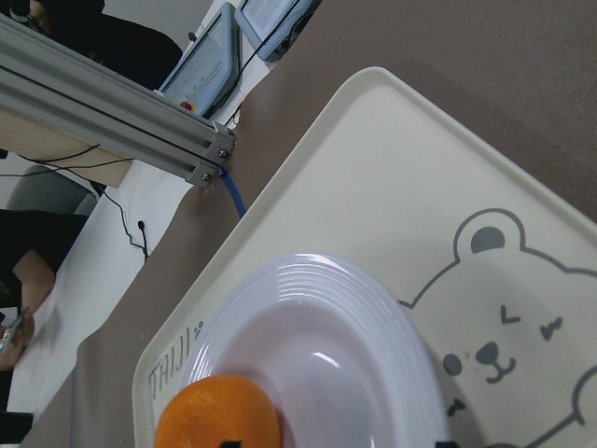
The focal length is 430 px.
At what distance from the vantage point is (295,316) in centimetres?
27.3

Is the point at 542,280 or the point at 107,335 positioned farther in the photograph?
the point at 107,335

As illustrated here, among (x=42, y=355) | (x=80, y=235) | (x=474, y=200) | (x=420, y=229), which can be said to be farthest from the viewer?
(x=80, y=235)

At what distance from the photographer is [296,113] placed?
38.7 centimetres

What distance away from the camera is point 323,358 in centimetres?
26.6

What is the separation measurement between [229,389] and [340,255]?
109 mm

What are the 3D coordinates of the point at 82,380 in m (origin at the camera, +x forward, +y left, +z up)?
(0.574, 0.289, -0.211)

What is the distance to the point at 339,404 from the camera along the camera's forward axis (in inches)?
9.85

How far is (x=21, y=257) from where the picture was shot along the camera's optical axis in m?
1.310

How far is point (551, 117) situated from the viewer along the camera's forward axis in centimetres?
21.2

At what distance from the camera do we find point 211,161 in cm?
45.6

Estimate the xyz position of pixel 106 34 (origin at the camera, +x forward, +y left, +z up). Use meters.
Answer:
(1.195, 0.534, 0.524)

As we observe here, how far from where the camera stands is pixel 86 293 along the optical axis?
1.023 metres

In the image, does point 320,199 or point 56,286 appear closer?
point 320,199

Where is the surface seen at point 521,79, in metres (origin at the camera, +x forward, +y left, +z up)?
(0.230, -0.120, 0.077)

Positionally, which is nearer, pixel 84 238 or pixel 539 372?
pixel 539 372

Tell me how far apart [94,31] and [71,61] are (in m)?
0.976

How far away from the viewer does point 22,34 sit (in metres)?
0.337

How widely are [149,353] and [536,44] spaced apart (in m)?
0.418

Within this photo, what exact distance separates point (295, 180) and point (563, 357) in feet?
0.746

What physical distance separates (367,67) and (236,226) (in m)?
0.183

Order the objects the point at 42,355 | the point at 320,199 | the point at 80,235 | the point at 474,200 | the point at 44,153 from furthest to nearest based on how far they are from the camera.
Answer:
1. the point at 80,235
2. the point at 42,355
3. the point at 44,153
4. the point at 320,199
5. the point at 474,200

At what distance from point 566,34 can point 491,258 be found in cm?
12.2
